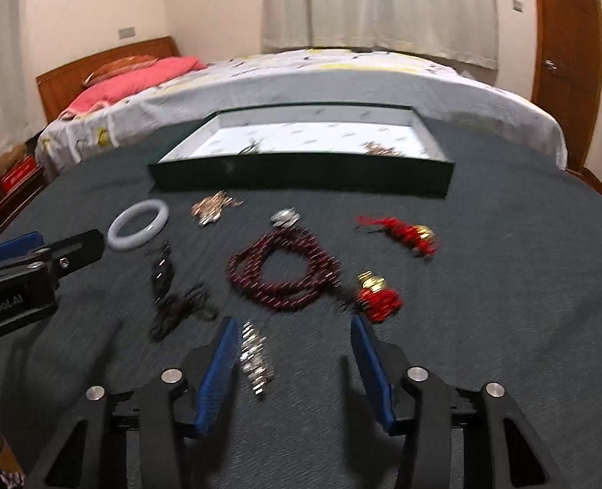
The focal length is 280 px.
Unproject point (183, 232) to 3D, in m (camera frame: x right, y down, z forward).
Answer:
(-0.102, -0.011, 0.223)

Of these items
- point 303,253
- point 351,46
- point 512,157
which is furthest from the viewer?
point 351,46

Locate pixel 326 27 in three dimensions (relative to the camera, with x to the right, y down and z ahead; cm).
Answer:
(17.7, -145.7, 140.7)

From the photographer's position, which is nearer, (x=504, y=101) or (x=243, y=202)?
(x=243, y=202)

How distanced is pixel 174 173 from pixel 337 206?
0.592 feet

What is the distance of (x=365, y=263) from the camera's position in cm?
18.1

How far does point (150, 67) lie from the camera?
1150 millimetres

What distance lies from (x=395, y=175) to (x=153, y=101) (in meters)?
0.759

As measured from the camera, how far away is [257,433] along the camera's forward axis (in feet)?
0.346

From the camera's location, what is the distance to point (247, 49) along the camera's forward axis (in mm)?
1688

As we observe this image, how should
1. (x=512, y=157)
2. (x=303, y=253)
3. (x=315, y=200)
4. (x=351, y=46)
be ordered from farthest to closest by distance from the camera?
(x=351, y=46)
(x=512, y=157)
(x=315, y=200)
(x=303, y=253)

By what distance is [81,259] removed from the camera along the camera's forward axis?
0.360 feet

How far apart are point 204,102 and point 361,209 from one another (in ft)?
1.966

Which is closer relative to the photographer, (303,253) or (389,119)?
(303,253)

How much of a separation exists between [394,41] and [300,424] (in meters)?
1.998

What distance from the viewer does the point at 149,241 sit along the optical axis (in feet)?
0.720

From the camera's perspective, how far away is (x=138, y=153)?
1.328 feet

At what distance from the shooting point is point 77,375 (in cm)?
12.2

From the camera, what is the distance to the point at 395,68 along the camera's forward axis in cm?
51.7

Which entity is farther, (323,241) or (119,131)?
(119,131)

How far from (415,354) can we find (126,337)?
17.7cm

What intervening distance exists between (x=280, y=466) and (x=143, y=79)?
61.85 inches

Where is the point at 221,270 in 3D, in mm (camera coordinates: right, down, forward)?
(-56, 18, 187)
